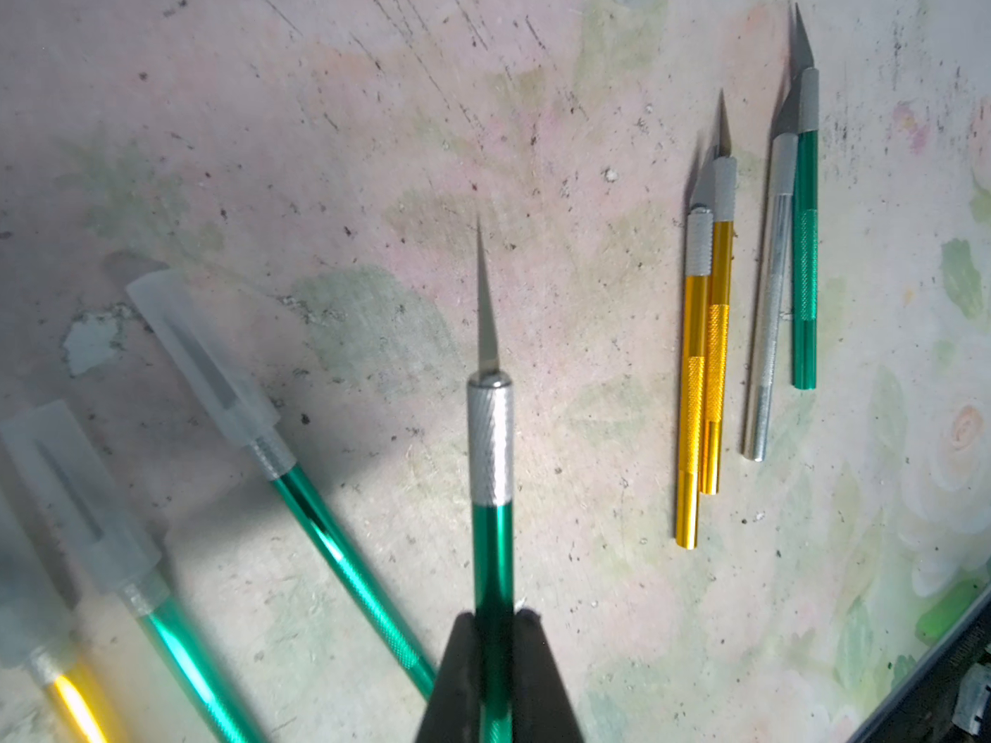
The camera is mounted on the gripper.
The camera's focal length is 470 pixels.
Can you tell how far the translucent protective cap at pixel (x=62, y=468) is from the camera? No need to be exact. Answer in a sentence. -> The translucent protective cap at pixel (x=62, y=468) lies at roughly 101 millimeters from the camera.
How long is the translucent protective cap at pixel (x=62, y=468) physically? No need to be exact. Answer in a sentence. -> At full length, the translucent protective cap at pixel (x=62, y=468) measures close to 41 millimeters.
